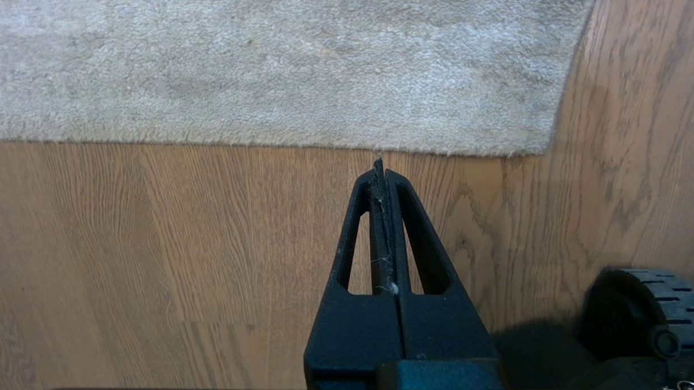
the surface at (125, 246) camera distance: 50.6 cm
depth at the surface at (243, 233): 48.4 cm
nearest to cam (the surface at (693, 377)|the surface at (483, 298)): the surface at (693, 377)
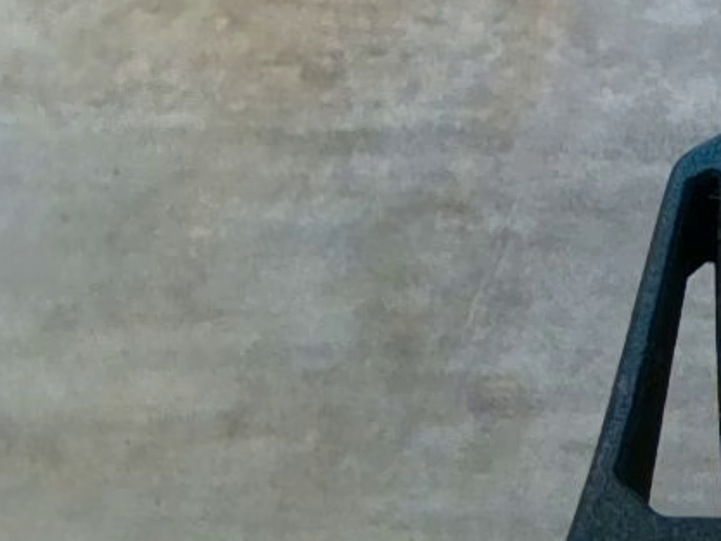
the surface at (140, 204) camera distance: 137.5 cm
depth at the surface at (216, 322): 126.4 cm
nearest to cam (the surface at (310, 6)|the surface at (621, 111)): the surface at (621, 111)
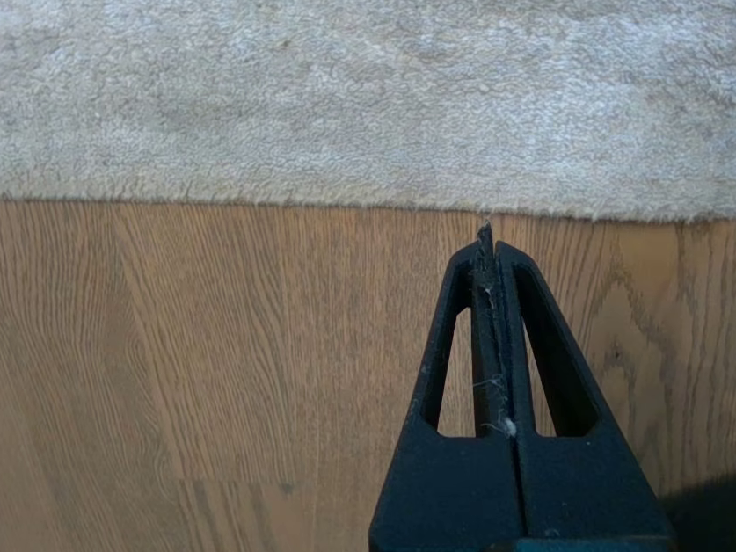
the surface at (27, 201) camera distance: 48.3 cm
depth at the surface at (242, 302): 48.8 cm
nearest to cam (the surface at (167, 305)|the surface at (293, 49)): the surface at (293, 49)
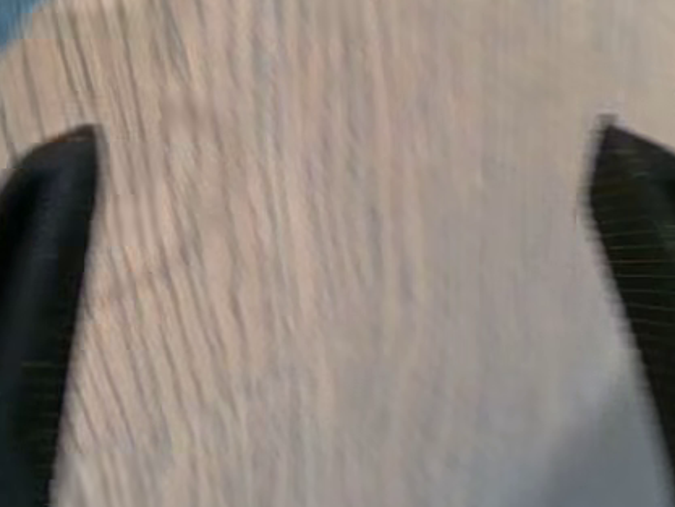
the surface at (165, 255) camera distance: 29.6 cm
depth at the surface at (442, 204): 34.2 cm
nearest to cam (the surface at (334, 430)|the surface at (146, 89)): the surface at (146, 89)
